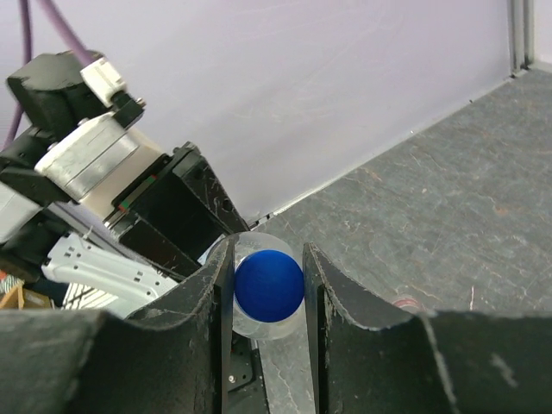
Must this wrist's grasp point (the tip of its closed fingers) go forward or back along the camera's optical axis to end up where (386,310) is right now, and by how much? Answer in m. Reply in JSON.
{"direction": "back", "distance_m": 0.081}

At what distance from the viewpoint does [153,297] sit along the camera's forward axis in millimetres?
490

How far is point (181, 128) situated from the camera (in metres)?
0.684

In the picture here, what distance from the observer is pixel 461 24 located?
663 mm

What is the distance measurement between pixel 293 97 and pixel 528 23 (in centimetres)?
48.3

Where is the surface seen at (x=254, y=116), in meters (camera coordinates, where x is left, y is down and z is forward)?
(0.041, -0.189, 0.698)

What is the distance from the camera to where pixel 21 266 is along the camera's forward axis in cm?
45.9

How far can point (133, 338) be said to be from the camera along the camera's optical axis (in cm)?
3.3

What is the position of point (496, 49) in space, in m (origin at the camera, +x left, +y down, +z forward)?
(-0.469, -0.335, 0.707)

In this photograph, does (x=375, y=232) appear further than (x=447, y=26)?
No

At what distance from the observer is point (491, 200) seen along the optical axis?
20.69 inches

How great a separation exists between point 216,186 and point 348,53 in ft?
1.773

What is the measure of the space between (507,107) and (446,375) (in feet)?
2.515

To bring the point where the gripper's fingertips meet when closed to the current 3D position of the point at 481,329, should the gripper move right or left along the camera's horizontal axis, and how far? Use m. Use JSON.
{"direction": "right", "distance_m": 0.023}

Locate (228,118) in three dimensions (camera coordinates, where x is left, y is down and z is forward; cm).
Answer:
(9.5, -18.3, 69.0)

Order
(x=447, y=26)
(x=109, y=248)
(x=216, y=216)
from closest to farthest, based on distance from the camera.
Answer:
(x=216, y=216) → (x=447, y=26) → (x=109, y=248)

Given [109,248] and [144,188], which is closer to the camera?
[144,188]

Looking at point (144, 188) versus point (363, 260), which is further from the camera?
point (363, 260)

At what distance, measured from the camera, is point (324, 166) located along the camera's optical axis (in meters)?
0.804

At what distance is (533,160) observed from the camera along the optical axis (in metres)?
0.534

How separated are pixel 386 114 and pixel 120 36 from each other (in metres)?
0.550

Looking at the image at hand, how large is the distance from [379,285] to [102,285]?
0.419 metres

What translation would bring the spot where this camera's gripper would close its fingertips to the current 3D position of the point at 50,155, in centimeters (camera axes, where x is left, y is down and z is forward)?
(11.1, -4.4, 2.0)

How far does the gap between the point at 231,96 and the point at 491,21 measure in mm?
541

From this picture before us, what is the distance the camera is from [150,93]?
63.1cm

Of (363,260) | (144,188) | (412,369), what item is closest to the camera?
(412,369)

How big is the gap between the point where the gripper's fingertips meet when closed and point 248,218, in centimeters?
70.0
